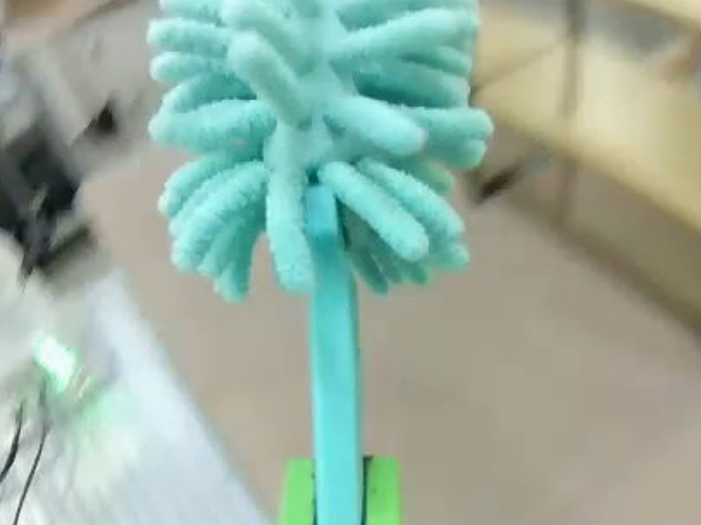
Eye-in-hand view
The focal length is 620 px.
The shelves at (645,98) from point (574,506), distance? A rough figure will do. Write numbers in words. four hundred forty-one millimetres
Report the depth value at the shelves at (645,98). A rough figure will do. Write numbers in words. six hundred thirty-one millimetres
What distance separates point (135,412) from point (491,352)? A rough figure will do. Write numbers in words. five hundred thirty-one millimetres
Quick one: depth of point (181,28)? A rough figure will do. Write numbers in words. one hundred nineteen millimetres
If I'm looking through this camera, how far away is point (73,469)? A rough figure will do. Write numbers in words. eight hundred twelve millimetres
Point (574,506) — depth? A rough figure will do. Write numbers in words. five hundred thirteen millimetres
Is point (136,202) further back in the scene than point (491,352)? Write 1 for yes and 0 for no. 1
At what distance from the camera does point (135,412) appear? A rough figure will do. Write numbers in words. eight hundred sixty-four millimetres
